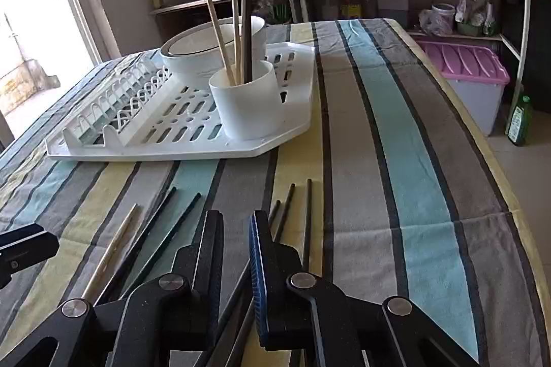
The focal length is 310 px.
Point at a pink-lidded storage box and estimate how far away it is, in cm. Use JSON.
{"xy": [477, 75], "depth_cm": 96.6}
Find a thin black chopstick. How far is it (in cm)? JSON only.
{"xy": [121, 274], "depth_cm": 22.2}
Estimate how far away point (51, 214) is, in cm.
30.3
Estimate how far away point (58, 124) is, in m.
0.506
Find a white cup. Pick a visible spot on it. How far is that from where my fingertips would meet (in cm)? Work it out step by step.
Where the fingertips would meet: pixel (235, 228), depth ≈ 12.9 cm
White cup: pixel (250, 111), depth ≈ 29.5 cm
Ahead = object depth - fingertip depth = 29.5 - 12.9 = 16.6 cm
Right of the fingertips ≈ 1.6 cm
Down from the fingertips ≈ -6.5 cm
Straight-line distance = √(ahead² + right² + down²) = √(16.6² + 1.6² + (-6.5)²) = 17.9 cm
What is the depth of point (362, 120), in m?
0.314
